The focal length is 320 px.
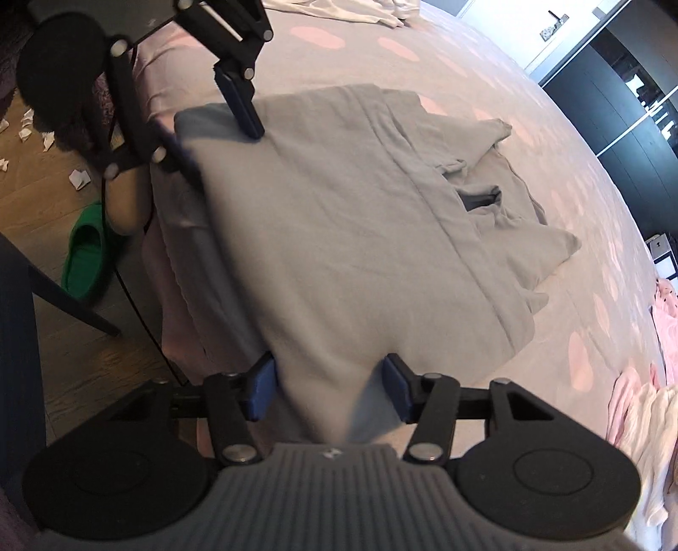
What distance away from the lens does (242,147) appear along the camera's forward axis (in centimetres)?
17.8

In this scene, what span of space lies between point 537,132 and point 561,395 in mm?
610

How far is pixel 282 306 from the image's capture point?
0.476 ft

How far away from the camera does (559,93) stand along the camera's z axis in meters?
1.669

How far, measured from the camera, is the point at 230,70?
5.60 inches

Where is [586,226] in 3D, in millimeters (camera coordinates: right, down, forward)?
(479, -112, 457)

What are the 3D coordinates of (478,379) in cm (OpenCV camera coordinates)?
(8.6, 5.6, 17.0)

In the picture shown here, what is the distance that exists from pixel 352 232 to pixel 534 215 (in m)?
0.298

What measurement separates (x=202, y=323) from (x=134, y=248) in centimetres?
59.6

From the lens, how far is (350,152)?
0.206 m

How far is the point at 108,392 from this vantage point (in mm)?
499

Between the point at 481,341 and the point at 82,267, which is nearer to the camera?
the point at 481,341

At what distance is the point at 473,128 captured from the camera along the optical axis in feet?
1.011

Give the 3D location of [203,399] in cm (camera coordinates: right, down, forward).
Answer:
(-3.6, 3.1, 7.8)

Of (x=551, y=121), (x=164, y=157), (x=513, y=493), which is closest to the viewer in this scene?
(x=513, y=493)

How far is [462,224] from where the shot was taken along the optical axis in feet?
0.689

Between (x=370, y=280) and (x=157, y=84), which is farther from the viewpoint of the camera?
(x=157, y=84)

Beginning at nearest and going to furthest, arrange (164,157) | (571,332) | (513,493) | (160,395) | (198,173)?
(513,493) → (160,395) → (164,157) → (198,173) → (571,332)

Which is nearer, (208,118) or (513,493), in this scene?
(513,493)

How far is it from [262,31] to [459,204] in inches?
7.05

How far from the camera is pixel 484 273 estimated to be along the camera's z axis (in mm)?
199

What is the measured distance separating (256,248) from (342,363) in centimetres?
6.9

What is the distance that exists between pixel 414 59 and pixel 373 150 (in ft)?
1.084
